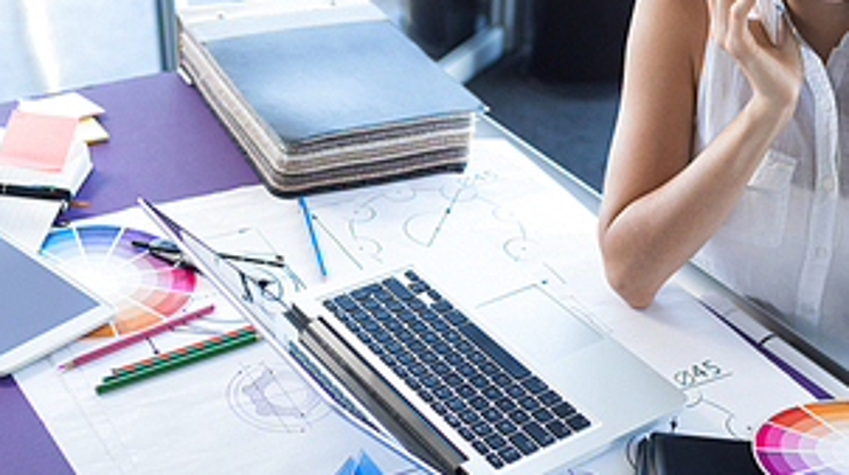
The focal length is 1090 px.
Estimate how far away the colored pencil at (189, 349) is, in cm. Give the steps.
Opposite edges: (114, 373), (253, 328)
Actual size across the view ≈ 14.0 cm
Size in the image = √((253 - 114)² + (373 - 328)²) = 146 px
Depth = focal length × actual size / size in the image = 1090 × 14.0 / 146 = 104.5 cm
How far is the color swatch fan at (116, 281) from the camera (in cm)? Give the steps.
Opposite edges: (41, 251), (196, 286)
Actual size across the view ≈ 16.8 cm
Size in the image = √((196 - 41)² + (286 - 251)²) = 159 px
Depth = focal length × actual size / size in the image = 1090 × 16.8 / 159 = 115.2 cm
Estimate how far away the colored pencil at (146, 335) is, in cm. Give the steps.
Opposite edges: (59, 367), (214, 305)
Actual size across the view ≈ 16.1 cm
Size in the image = √((214 - 59)² + (367 - 305)²) = 167 px
Depth = focal length × actual size / size in the image = 1090 × 16.1 / 167 = 105.1 cm
